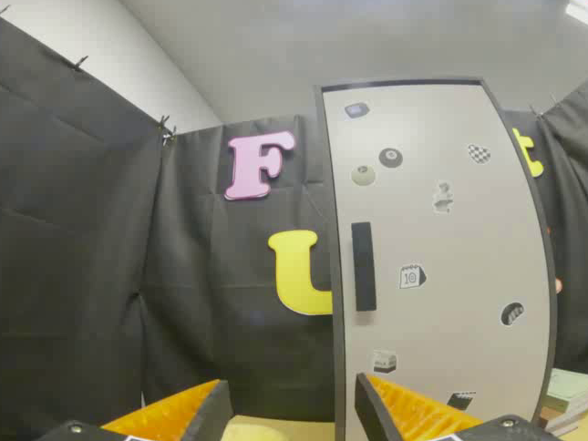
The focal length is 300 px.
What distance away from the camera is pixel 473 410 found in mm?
313

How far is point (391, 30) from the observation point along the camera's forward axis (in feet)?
5.311

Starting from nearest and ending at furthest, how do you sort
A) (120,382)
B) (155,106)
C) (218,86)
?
(120,382), (155,106), (218,86)

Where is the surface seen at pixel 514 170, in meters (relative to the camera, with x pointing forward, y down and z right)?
(0.430, -0.115, 0.424)

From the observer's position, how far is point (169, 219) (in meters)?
1.088

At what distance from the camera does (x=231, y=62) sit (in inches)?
81.67

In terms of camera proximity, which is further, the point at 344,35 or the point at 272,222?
the point at 344,35

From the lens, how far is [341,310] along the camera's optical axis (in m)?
0.446

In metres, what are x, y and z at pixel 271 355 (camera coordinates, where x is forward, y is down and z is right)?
(0.829, 0.491, -0.073)

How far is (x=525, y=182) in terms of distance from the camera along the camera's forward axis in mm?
412

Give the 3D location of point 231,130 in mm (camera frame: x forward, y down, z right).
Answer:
(1309, -494, -301)

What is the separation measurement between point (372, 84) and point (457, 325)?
597mm

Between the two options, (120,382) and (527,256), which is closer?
(527,256)

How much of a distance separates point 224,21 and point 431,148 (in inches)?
79.86

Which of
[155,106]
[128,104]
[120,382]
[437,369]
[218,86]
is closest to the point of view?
[437,369]

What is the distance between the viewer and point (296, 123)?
4.147ft

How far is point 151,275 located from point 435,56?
2583 millimetres

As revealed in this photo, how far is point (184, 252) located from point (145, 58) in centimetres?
171.6

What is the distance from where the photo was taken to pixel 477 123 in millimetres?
487

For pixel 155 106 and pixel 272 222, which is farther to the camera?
pixel 155 106

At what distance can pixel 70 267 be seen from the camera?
0.694 meters

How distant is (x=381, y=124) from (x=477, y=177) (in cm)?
22.8

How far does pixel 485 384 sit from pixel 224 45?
260.0 centimetres
